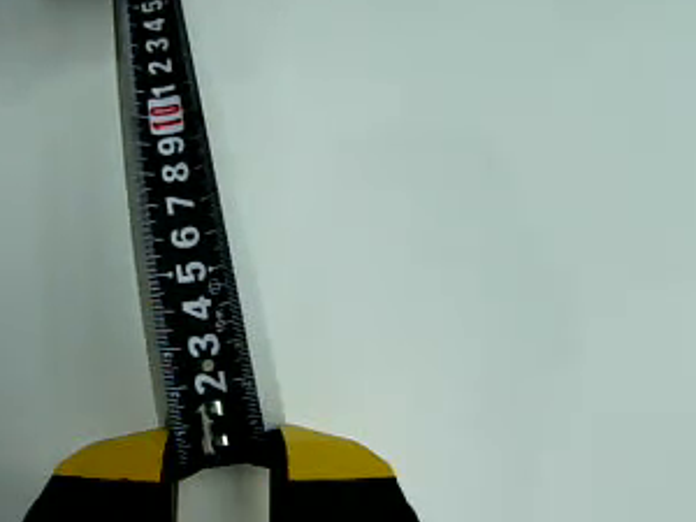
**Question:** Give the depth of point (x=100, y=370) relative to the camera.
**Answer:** 12.4 cm

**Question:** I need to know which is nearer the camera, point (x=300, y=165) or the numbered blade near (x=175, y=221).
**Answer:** The numbered blade near (x=175, y=221)

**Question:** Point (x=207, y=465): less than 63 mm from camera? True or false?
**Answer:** False

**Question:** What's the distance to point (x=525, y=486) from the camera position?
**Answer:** 14.5 cm

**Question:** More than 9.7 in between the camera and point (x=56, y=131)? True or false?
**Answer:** False

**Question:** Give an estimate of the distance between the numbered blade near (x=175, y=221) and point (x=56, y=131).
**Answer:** 6.3 cm

